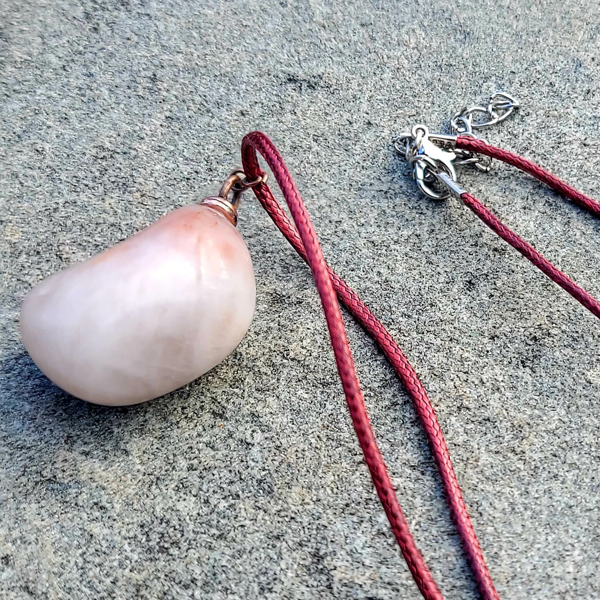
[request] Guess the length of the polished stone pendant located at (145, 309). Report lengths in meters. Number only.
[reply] 0.030
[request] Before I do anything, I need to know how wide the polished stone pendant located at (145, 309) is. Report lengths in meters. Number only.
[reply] 0.020
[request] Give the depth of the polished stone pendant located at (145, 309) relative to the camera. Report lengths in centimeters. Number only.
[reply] 11.2
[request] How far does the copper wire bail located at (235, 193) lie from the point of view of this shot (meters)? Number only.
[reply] 0.127
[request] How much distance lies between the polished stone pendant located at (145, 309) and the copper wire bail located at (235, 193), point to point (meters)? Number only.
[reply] 0.024
